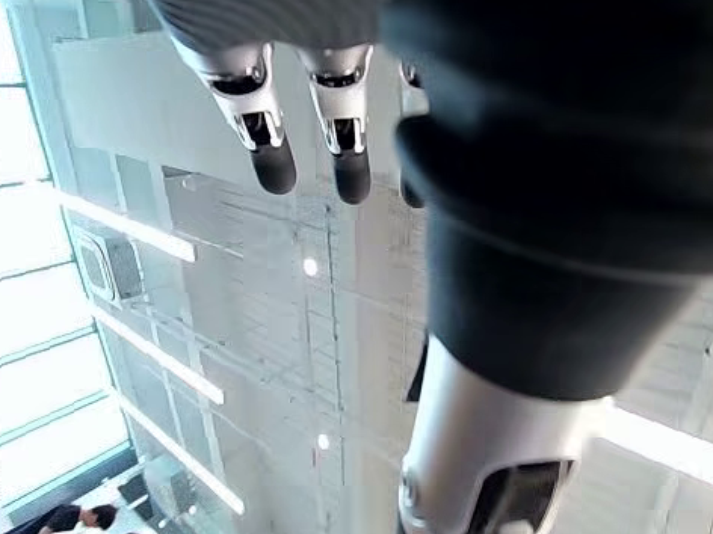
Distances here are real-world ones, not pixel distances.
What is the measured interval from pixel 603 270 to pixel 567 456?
44 millimetres

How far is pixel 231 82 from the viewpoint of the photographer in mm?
115

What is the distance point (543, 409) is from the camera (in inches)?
2.83

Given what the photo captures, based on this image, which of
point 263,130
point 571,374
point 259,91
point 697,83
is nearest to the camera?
point 697,83

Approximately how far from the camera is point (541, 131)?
0.053m

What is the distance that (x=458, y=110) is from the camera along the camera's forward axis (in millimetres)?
60

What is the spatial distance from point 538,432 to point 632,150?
48mm

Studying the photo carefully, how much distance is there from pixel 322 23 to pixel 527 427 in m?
0.073

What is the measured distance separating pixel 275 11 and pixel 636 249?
0.204ft

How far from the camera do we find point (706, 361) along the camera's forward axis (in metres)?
1.599

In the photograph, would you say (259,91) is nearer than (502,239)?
No

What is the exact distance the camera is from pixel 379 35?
7.1cm

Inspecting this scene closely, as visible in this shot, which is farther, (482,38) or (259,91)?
(259,91)

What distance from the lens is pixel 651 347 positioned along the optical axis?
0.217ft

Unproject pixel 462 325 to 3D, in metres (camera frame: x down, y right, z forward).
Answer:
(0.009, 0.017, 0.072)

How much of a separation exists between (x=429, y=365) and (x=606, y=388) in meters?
0.033

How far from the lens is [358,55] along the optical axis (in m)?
0.113

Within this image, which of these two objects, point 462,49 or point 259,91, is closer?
point 462,49

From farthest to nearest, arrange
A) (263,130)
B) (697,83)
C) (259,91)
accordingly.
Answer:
(263,130), (259,91), (697,83)

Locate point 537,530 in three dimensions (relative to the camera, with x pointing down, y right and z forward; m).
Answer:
(0.077, 0.053, 0.128)

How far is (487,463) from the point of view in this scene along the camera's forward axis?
0.103 m

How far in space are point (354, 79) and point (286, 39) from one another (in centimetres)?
4.9

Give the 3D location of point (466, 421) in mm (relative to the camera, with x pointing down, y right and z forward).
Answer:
(28, 20, 80)
